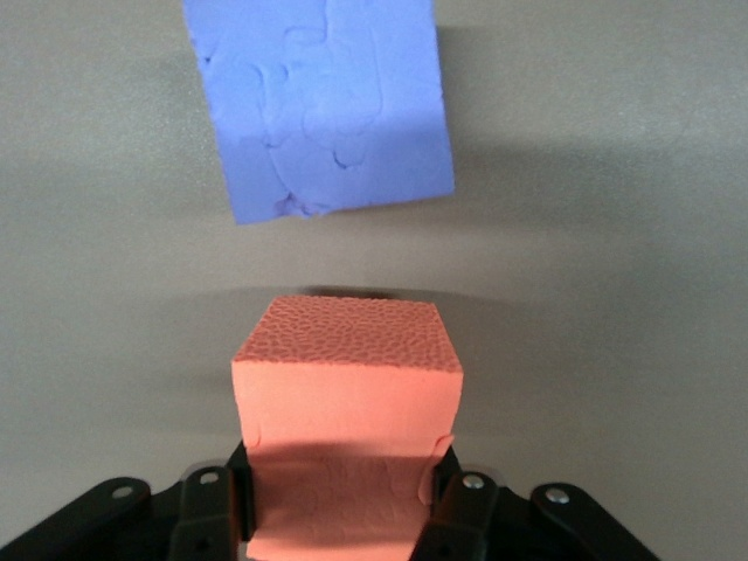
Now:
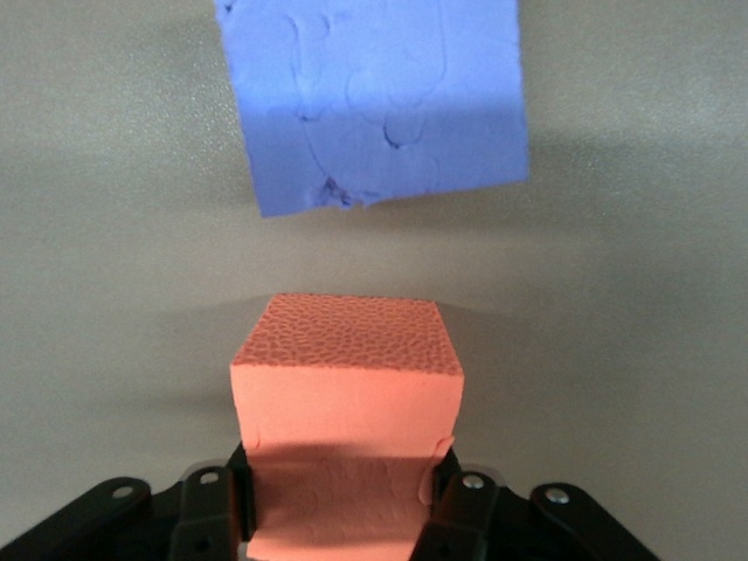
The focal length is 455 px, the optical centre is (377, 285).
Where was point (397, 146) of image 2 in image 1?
[345, 167]
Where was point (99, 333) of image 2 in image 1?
[109, 324]
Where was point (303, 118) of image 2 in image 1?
[268, 145]
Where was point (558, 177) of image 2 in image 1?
[507, 187]
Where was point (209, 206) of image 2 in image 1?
[203, 213]
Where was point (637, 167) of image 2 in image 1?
[577, 178]
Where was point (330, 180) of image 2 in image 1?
[291, 194]
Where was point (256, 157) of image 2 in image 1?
[231, 176]
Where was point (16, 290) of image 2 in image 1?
[38, 286]
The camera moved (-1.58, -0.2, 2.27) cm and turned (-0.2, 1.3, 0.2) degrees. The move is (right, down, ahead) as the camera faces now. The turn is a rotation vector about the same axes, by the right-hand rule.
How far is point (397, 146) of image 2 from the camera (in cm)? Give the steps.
Match in image 1: (345, 167)
Lens distortion: small
Without the rotation = (345, 167) rotated by (0.2, -1.3, -0.2) degrees = (334, 165)
Shift in x = 334 - 397 = -63 px
Pixels from centre = 334 - 377 = -43 px
Depth = (focal length * move right - pixels from centre * move ahead) / shift = (455 * (-1.58) - (-43) * 2.27) / (-63) = (-718.9 - (-97.61)) / (-63) = -621.29 / (-63) = 9.9 cm
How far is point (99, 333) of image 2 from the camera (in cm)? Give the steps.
Match in image 1: (109, 324)
Lens distortion: small
Without the rotation = (109, 324) rotated by (0.2, -1.3, -0.2) degrees = (95, 324)
Shift in y = 324 - 333 = -9 px, too small to triangulate
Depth ≈ 17.2 cm
